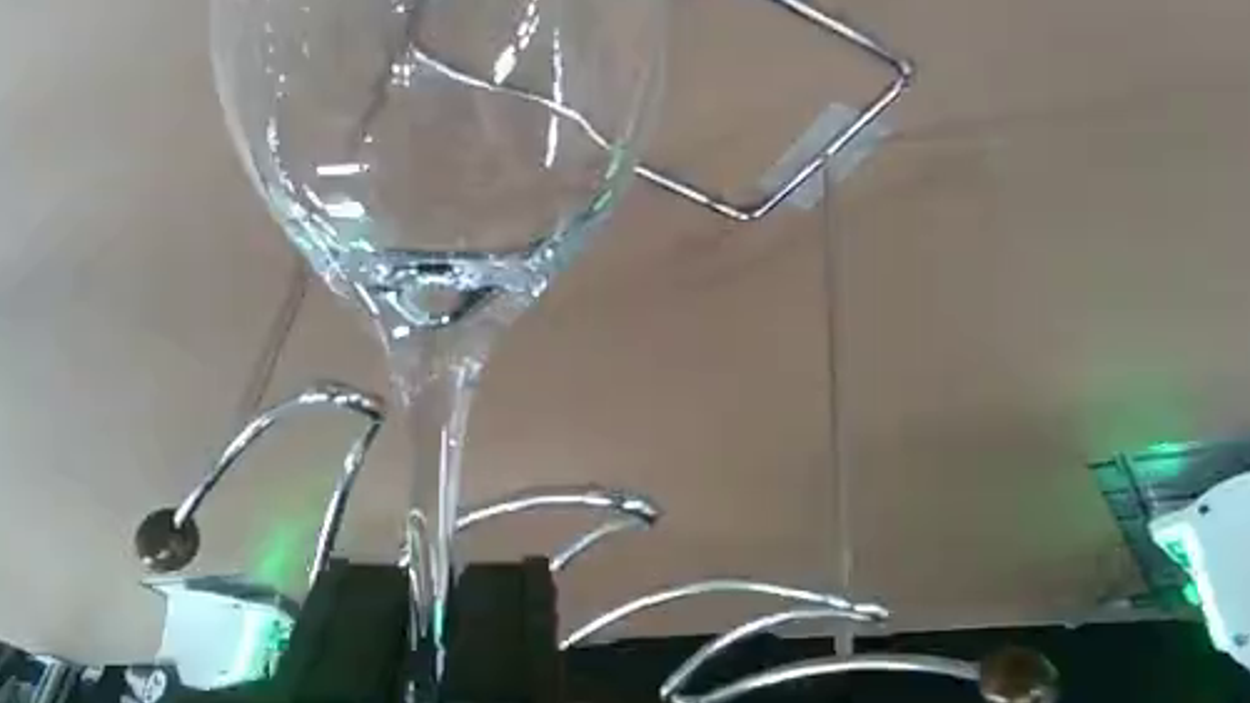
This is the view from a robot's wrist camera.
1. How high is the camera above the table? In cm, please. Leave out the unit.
34.3
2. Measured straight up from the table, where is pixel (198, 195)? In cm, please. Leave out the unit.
0.0
